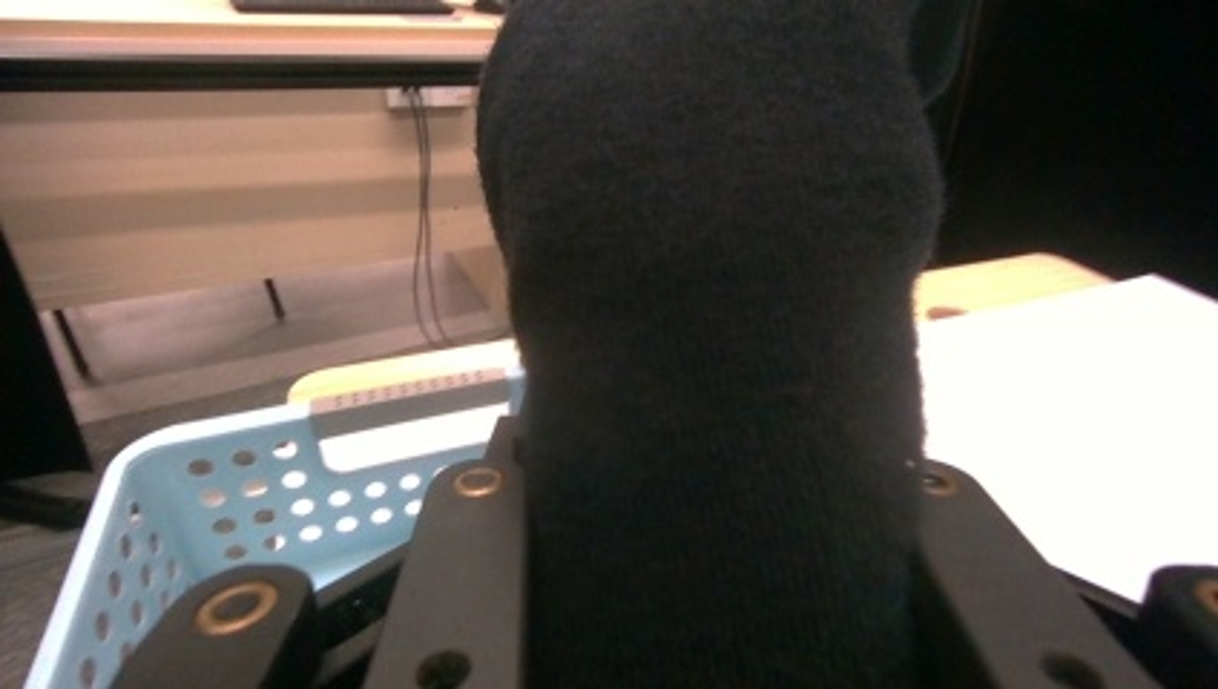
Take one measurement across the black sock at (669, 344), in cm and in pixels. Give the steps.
True size: about 4.1 cm
Edges: (521, 344), (914, 344)
Size in the image = 914 - 521 = 393 px
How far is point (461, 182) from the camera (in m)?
1.424
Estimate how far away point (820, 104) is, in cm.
5.7
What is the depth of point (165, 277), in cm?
123.0
